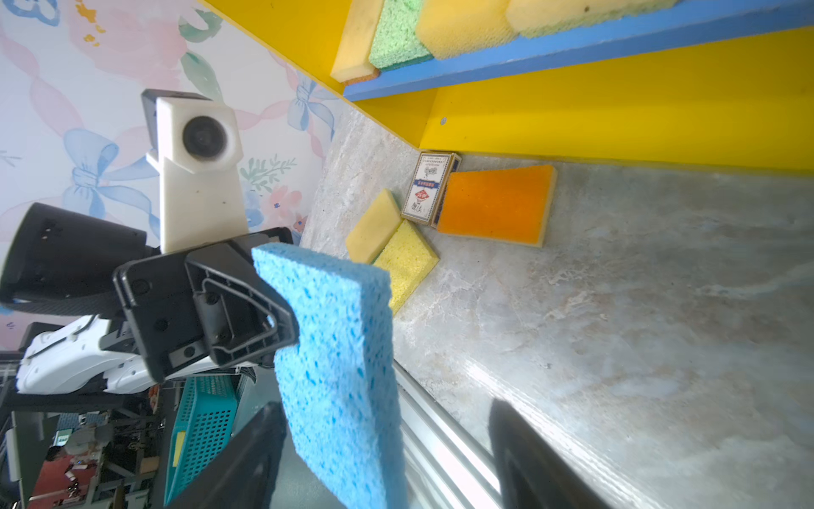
Q: Would it be a mistake to describe the blue sponge seen at [335, 372] as being to the right of the orange foam sponge seen at [498, 202] in this photo?
A: yes
Q: If a reach ended at the blue sponge seen at [335, 372] instead of the orange foam sponge seen at [498, 202], which way must the arm go to fix it, left or right?
A: right
Q: Which is nearer to bumping into the top border of the picture: the blue sponge seen at [335, 372] or the yellow sponge seen at [408, 258]?
A: the yellow sponge
Q: Someone ordered these by distance from the lens, farthest first: the blue sponge seen at [335, 372], then the orange foam sponge seen at [498, 202]. Is that wrong or correct?
A: wrong
